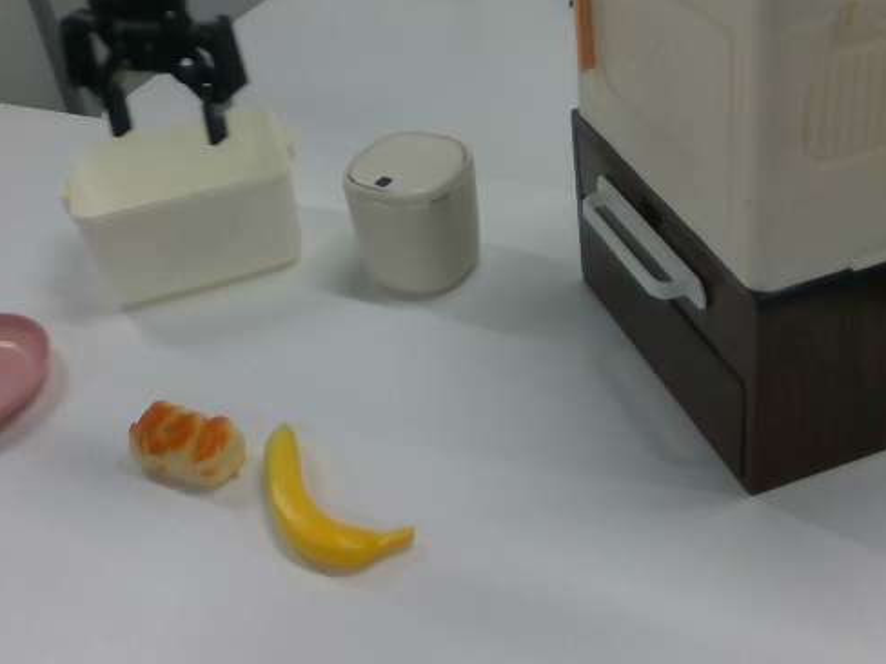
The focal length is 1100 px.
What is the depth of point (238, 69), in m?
0.866
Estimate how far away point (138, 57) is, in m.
0.868
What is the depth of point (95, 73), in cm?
90.8
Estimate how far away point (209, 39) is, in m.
0.836
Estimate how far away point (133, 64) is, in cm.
87.4
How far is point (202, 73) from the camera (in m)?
0.880
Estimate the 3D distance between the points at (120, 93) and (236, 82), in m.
0.119
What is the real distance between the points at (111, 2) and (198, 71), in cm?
8.9
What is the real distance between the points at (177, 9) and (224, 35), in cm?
4.0
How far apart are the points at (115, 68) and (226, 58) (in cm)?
9.6
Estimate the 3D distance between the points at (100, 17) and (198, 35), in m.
0.074
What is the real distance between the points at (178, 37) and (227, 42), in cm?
3.7
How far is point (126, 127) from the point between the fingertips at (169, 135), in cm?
4.3
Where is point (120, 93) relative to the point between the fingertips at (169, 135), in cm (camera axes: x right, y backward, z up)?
-4.2, -0.3, 3.5
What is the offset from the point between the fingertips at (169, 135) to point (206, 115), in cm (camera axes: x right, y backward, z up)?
3.8, 3.7, 1.3
